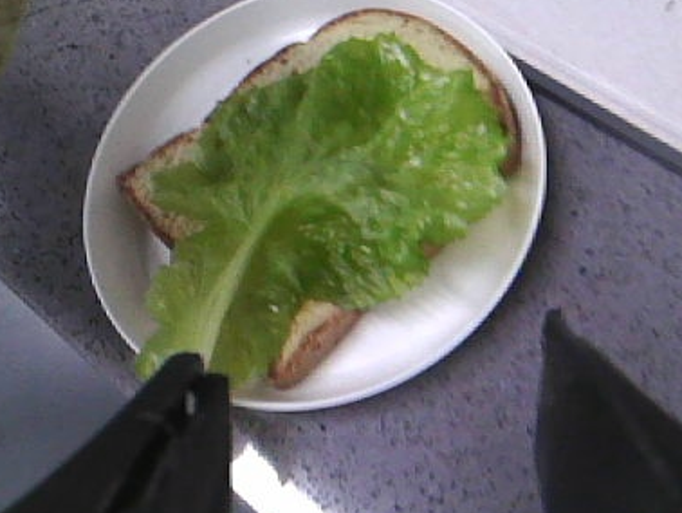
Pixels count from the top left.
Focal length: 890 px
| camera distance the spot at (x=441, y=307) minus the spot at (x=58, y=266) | -5.6 centimetres |
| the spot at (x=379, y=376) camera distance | 31.4 centimetres |
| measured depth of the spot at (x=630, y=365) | 31.2 centimetres |
